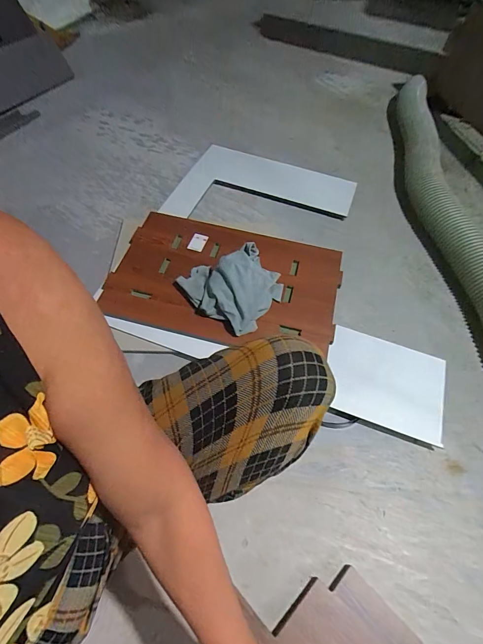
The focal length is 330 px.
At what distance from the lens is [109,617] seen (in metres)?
0.535

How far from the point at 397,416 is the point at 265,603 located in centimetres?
40.8

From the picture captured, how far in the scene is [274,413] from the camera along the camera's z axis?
319 millimetres

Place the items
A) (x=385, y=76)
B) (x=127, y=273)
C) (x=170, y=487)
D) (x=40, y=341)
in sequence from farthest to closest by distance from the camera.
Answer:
(x=385, y=76)
(x=127, y=273)
(x=170, y=487)
(x=40, y=341)

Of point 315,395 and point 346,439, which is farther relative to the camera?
point 346,439

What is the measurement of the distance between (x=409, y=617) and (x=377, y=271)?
72.3 centimetres

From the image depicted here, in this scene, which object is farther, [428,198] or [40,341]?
[428,198]

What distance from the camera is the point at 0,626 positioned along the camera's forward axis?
0.216 m

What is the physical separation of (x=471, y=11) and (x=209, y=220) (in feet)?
2.778

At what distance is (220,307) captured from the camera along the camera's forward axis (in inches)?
29.10

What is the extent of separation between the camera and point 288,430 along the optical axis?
1.068 feet

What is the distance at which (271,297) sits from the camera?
30.61 inches

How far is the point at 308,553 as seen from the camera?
0.590 meters

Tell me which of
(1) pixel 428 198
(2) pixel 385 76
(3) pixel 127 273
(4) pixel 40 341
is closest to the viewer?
(4) pixel 40 341

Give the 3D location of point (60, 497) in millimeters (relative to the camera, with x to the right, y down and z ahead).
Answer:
(-131, 127, 241)

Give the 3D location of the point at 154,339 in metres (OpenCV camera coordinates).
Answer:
(-0.198, 0.040, 0.756)

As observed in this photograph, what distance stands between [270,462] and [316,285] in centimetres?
56.6

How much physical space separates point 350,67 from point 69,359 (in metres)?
1.427

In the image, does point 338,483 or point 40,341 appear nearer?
point 40,341

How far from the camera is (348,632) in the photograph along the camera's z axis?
52.6 cm

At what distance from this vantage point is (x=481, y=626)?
0.538m

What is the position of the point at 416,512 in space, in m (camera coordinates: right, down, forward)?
(0.329, 0.358, 0.624)

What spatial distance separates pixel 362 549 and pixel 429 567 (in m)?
0.116
